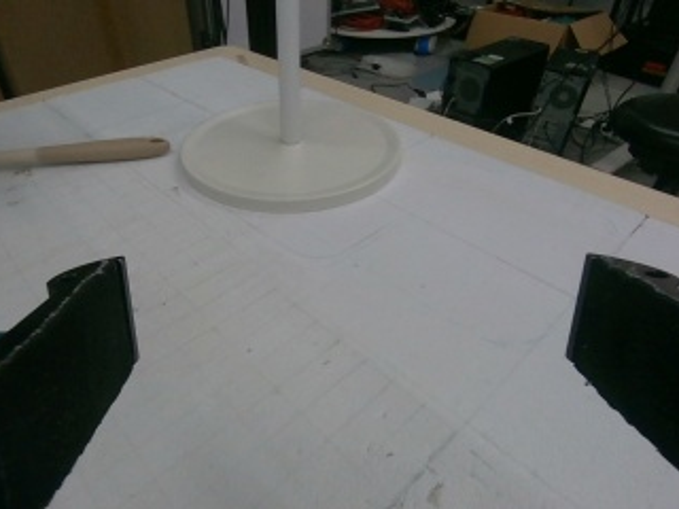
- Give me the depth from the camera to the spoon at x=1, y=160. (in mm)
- about 409 mm
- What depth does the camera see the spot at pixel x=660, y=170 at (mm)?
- about 1042 mm
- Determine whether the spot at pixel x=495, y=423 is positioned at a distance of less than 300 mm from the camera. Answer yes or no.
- yes
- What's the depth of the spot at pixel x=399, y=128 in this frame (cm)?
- about 49.1 cm
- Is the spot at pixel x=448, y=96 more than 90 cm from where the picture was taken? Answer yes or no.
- yes
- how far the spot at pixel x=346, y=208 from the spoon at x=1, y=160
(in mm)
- about 332 mm
